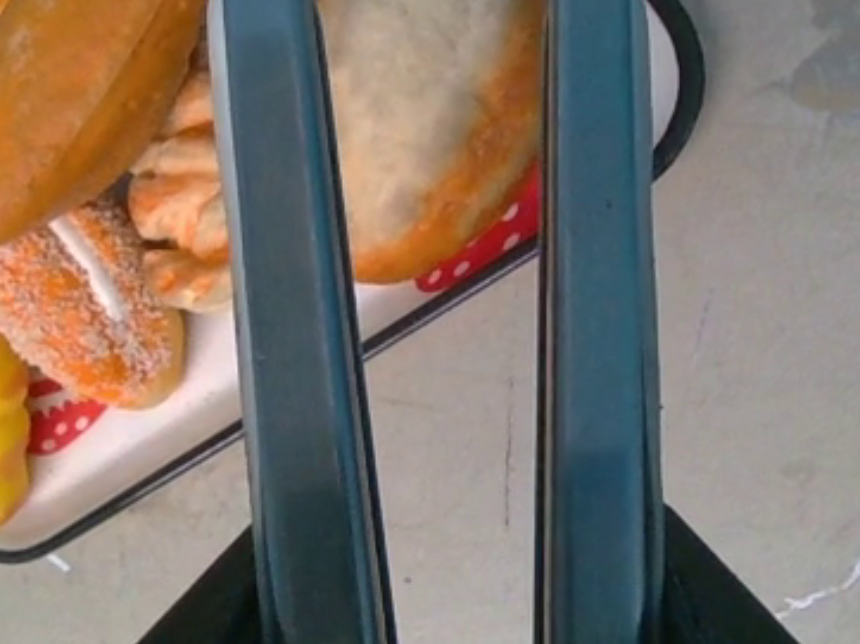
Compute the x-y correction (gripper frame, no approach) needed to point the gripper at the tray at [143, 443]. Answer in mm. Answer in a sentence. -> Move the gripper 128 mm to the left and 173 mm down.
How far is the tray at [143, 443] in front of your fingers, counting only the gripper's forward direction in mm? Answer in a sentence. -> The tray at [143, 443] is 219 mm ahead.
